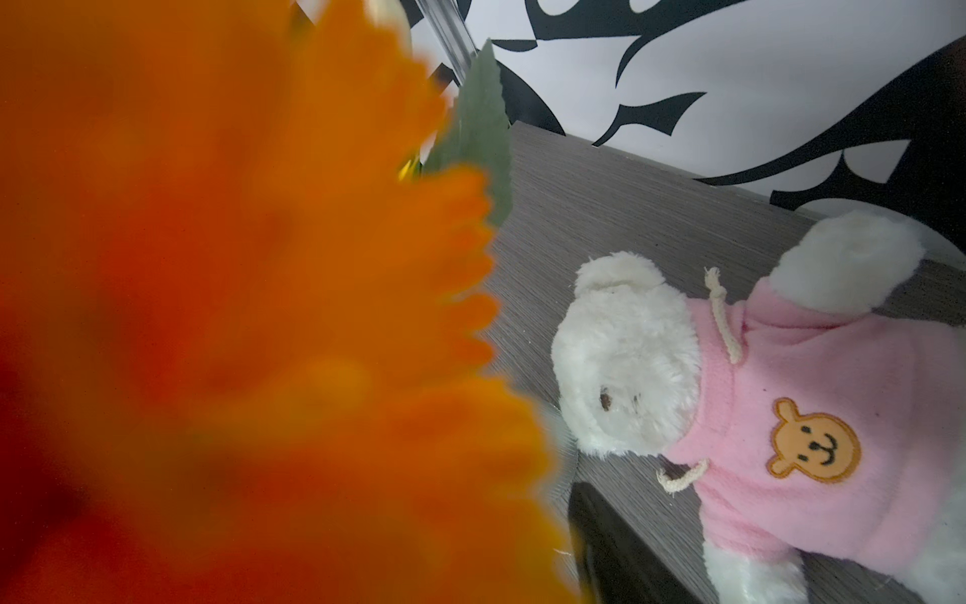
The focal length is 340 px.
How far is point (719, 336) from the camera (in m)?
0.202
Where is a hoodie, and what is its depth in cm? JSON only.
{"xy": [836, 365], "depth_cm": 16.5}
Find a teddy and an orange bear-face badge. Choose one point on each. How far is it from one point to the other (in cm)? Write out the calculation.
Teddy: at (628, 365), depth: about 20.7 cm
Orange bear-face badge: at (813, 447), depth: about 16.7 cm
Gap in the image plane: about 7.9 cm
Depth gap = 20.7 - 16.7 = 4.0 cm
Distance = sqrt(gap in the image plane^2 + depth gap^2) = sqrt(7.9^2 + 4.0^2) = 8.9 cm
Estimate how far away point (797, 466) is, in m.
0.171
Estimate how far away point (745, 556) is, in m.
0.188
